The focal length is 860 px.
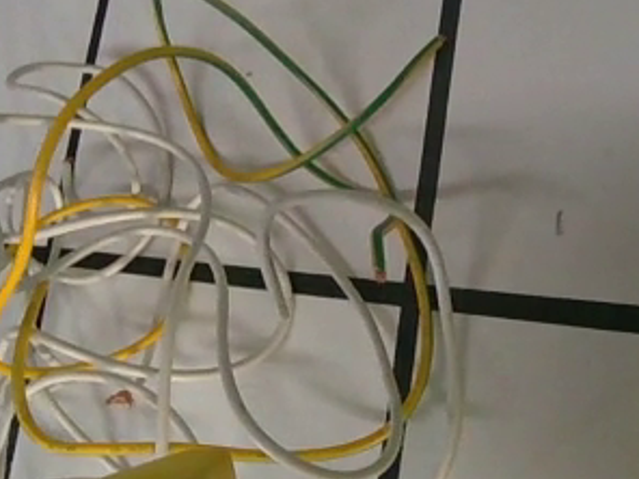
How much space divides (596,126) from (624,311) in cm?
2.9

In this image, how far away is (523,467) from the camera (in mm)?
125

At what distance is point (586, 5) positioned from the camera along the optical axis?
13.0cm

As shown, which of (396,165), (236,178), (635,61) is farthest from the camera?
(236,178)

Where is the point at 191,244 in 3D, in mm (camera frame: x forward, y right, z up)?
(157, -23, -1)

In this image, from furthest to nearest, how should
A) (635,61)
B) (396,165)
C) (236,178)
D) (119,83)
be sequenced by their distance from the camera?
1. (119,83)
2. (236,178)
3. (396,165)
4. (635,61)

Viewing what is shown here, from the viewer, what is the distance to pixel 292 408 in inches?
6.05

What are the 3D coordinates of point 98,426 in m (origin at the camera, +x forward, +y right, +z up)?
(0.184, -0.045, -0.038)

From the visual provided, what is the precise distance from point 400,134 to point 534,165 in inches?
1.05

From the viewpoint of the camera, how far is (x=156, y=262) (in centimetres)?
18.2

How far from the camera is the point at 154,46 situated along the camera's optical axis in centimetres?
19.5

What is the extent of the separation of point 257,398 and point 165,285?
34 mm

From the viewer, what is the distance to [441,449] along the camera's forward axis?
5.29 inches

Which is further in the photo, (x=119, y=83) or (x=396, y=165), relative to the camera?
(x=119, y=83)

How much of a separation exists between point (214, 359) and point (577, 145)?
80mm

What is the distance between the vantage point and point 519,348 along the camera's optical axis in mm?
129

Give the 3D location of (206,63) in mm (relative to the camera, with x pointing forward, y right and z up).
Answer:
(183, -24, 38)

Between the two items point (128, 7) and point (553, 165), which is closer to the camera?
point (553, 165)

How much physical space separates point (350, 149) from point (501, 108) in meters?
0.031

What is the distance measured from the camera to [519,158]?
0.438ft

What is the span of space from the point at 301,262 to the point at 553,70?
0.188 ft

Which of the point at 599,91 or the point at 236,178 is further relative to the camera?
the point at 236,178

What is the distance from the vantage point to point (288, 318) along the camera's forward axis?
156 millimetres
